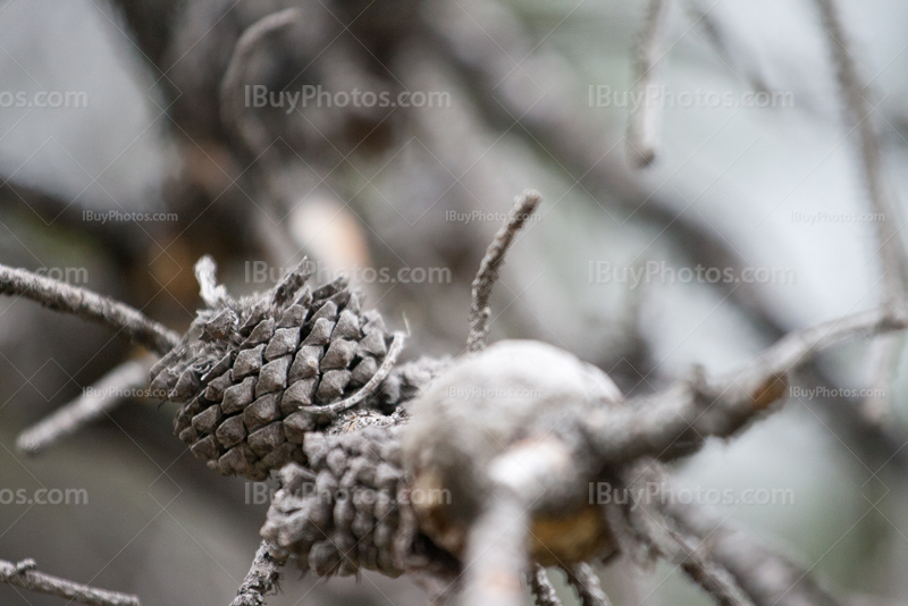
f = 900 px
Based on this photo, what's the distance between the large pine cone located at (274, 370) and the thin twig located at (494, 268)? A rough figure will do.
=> 2 inches
